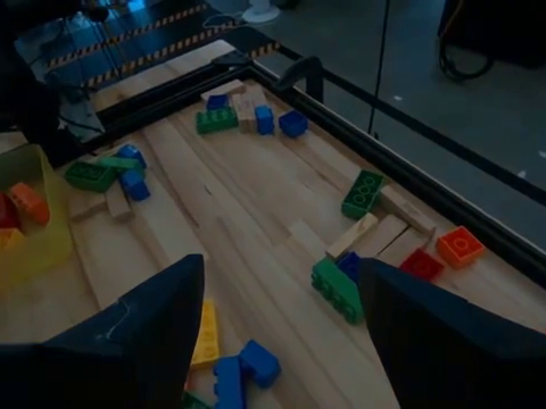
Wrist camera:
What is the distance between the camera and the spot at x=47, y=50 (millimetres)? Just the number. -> 2650
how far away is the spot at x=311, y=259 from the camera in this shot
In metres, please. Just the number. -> 0.424
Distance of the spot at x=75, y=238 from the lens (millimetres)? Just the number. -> 474
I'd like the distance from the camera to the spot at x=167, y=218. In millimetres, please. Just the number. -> 482
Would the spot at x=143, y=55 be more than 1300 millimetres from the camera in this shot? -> yes
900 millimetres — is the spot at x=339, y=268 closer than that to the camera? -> yes
